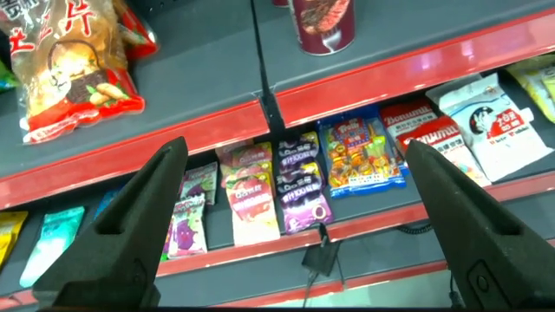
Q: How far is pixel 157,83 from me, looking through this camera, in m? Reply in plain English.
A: Its depth is about 0.380 m.
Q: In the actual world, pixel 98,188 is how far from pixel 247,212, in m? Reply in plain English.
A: I get 0.566 m.
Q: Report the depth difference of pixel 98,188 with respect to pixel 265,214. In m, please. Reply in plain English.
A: Approximately 0.246 m.
